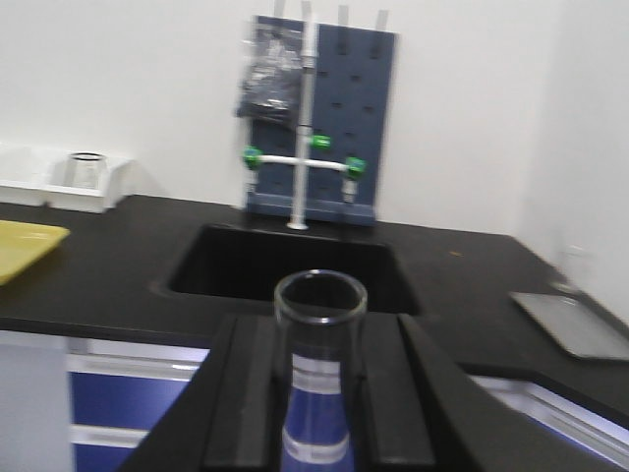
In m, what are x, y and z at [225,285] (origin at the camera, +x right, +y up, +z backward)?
(-0.247, -0.177, -1.338)

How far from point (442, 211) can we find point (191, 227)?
30.30 inches

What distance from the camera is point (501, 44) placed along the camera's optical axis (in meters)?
1.390

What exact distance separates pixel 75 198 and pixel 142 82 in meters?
0.381

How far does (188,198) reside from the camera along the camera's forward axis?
149.9 cm

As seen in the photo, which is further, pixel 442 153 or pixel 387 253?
pixel 442 153

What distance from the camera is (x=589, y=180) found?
3.871 ft

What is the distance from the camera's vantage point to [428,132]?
1.453m

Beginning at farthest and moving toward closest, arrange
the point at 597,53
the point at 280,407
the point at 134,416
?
1. the point at 597,53
2. the point at 134,416
3. the point at 280,407

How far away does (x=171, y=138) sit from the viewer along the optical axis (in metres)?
1.441

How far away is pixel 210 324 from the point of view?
0.821m

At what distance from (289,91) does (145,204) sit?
0.523 metres

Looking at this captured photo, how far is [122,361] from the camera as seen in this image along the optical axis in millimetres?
807

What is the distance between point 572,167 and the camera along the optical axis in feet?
4.117

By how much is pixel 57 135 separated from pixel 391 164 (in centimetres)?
98.5

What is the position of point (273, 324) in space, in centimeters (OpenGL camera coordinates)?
(-1.0, -2.4, -11.2)

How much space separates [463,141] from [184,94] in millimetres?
832

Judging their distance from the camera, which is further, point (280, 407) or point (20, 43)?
point (20, 43)

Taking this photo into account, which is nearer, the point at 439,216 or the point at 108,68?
the point at 108,68

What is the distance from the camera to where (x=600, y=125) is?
1153 mm

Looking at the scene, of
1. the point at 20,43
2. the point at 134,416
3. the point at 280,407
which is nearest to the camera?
the point at 280,407

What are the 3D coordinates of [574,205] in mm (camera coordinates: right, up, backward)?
(651, 42, -1233)
